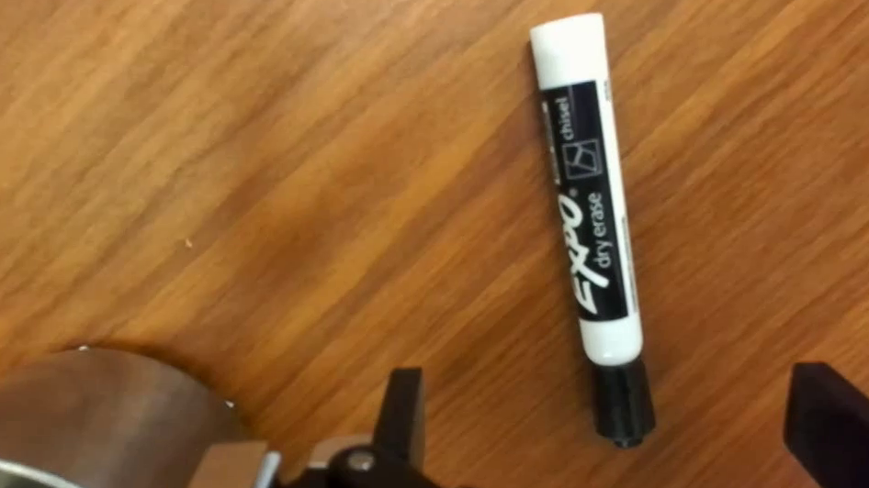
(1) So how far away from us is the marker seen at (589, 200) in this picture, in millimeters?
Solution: The depth is 187 mm.
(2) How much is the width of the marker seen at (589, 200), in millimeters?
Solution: Somewhere near 19 mm.
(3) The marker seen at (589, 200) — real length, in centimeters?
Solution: 12.4 cm.
